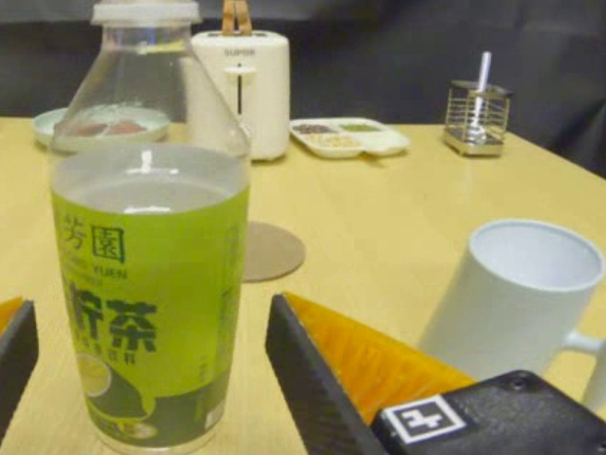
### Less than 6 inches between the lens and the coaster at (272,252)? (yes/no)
no

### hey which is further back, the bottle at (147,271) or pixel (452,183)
Pixel (452,183) is the farther one.

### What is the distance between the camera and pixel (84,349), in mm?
About 142 millimetres from the camera.

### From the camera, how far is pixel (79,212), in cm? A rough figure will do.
The depth is 11 centimetres.

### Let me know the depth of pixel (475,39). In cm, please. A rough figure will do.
83 centimetres.

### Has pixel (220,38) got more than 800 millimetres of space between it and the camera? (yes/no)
no

